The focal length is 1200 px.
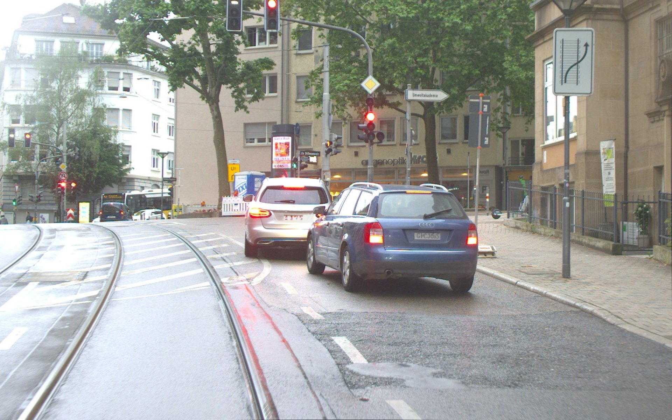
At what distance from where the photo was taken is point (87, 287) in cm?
1591

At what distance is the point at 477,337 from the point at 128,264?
949 centimetres

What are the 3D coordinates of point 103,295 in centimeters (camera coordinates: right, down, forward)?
(-286, 111, 1492)

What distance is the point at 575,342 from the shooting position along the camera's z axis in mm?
11695

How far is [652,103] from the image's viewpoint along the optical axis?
87.6 feet

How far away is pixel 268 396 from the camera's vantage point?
27.0 feet

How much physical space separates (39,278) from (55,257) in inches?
166

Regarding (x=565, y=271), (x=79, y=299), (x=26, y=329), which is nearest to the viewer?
(x=26, y=329)

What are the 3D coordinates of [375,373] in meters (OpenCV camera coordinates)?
(0.33, 1.31, 9.40)

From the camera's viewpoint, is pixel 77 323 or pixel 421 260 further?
pixel 421 260

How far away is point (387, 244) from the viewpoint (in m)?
15.1

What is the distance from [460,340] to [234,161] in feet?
173

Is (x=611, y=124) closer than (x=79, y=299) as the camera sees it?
No

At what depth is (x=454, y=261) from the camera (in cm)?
1544

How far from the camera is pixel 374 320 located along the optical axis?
1297 centimetres

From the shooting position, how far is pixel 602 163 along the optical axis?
27314 millimetres

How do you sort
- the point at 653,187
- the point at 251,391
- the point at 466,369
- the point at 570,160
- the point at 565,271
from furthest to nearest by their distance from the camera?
1. the point at 570,160
2. the point at 653,187
3. the point at 565,271
4. the point at 466,369
5. the point at 251,391

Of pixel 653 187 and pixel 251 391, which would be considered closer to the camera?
pixel 251 391

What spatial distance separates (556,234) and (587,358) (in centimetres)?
1718

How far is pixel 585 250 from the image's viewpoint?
24460 mm

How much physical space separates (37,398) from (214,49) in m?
56.4

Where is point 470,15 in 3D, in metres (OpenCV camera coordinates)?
(5.91, -8.14, 51.74)

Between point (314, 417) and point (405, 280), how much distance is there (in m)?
8.63
